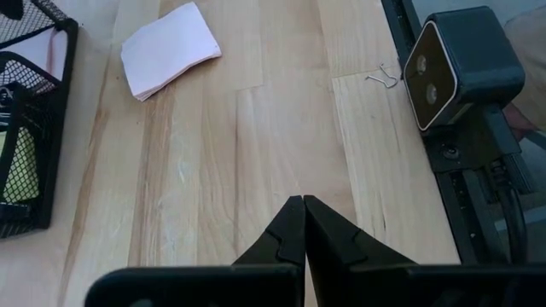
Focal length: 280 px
the organizer at x=25, y=111 depth estimate: 20.2 centimetres.
foreground pick, the spot at pixel x=8, y=167 vs the spot at pixel x=109, y=43: The spot at pixel x=8, y=167.
the spot at pixel x=227, y=229 observed depth: 16.4 centimetres.
